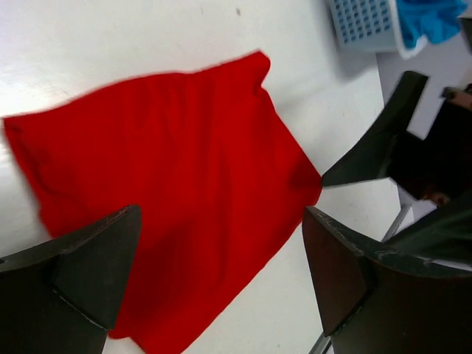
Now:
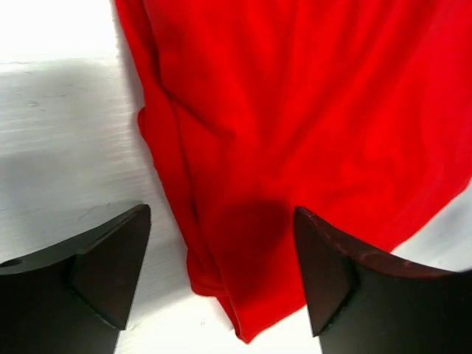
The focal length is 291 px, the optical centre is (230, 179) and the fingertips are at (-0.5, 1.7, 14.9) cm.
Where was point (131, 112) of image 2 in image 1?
[33, 213]
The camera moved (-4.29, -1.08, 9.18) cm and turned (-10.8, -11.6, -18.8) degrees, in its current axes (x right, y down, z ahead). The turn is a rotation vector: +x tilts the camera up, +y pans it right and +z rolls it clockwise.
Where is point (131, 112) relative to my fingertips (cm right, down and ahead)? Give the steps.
Match in image 1: (33, 213)
Lens distortion: too large to triangulate
Depth ≈ 13.4 cm
Right of the camera = (x - centre x) * depth / focal length = (131 - 230) * 13.4 / 291 = -4.6 cm
Down from the camera = (y - centre y) * depth / focal length = (112 - 179) * 13.4 / 291 = -3.1 cm
Offset = (right, down, depth) - fingertips = (-4.6, -3.1, 13.4) - (-0.5, 1.7, 14.9) = (-4.1, -4.8, -1.5) cm
If I closed now, would that point be between the fingertips? no
